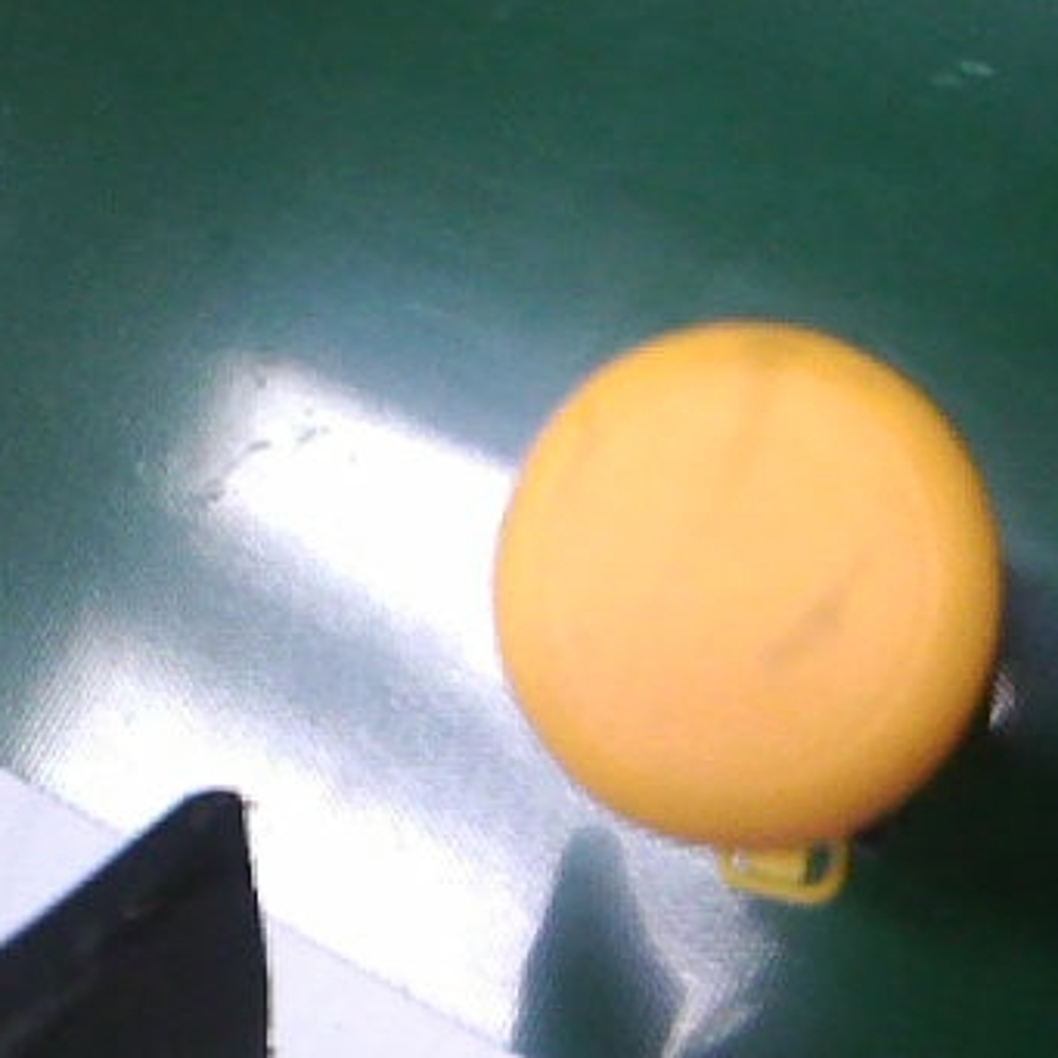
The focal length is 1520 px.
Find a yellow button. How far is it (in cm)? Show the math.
Location: (752, 575)
Endpoints: (749, 324), (749, 848)
Apparent span = 848 - 324 = 524 px
Physical span ≈ 3.6 cm
Distance from the camera = focal length * physical span / apparent span = 1520 * 3.6 / 524 = 10.4 cm
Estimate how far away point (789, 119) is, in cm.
19.6
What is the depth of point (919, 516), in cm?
10.0
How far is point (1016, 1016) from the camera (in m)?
0.171
